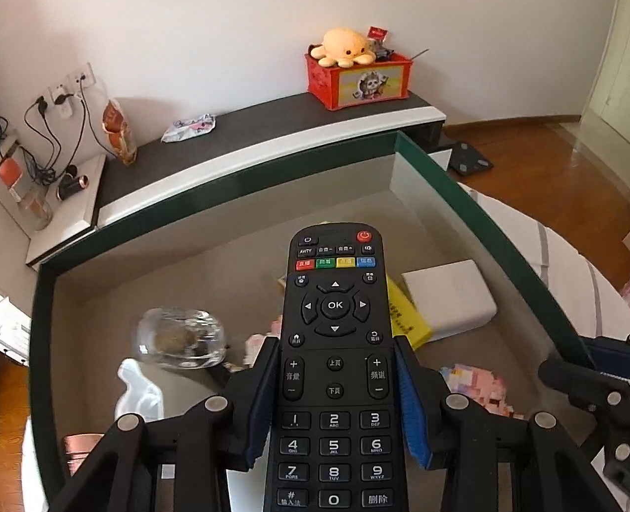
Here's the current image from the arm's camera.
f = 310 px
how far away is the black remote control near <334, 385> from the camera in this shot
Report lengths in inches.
3.8 inches
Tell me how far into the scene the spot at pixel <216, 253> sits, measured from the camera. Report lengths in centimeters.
21.1 centimeters
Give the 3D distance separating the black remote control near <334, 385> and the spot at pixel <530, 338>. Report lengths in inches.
4.7 inches
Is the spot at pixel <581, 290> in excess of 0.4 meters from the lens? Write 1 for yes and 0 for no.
0
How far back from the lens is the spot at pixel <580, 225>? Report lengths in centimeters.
115.3 centimeters
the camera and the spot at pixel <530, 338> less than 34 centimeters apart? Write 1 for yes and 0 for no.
1
